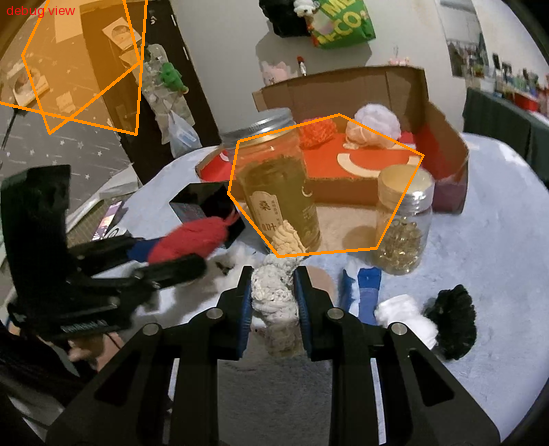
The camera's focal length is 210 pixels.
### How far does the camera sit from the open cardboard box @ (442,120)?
The open cardboard box @ (442,120) sits about 18.6 cm away.

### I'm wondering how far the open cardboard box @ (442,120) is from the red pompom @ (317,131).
Roughly 21.8 cm.

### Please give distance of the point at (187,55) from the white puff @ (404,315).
About 189.6 cm.

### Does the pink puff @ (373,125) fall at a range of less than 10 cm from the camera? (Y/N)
N

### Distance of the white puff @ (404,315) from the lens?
The depth is 10.3 cm.

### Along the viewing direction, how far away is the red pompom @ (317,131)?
The depth is 35.0 cm.

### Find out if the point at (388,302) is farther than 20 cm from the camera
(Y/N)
N

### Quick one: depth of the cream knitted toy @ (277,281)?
The cream knitted toy @ (277,281) sits about 10.2 cm away.

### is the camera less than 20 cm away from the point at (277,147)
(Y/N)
Y

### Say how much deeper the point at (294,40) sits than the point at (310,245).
74.0 cm more distance.

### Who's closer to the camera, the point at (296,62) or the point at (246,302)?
The point at (246,302) is nearer the lens.

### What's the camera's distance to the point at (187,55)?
Somewhere near 120.2 cm.

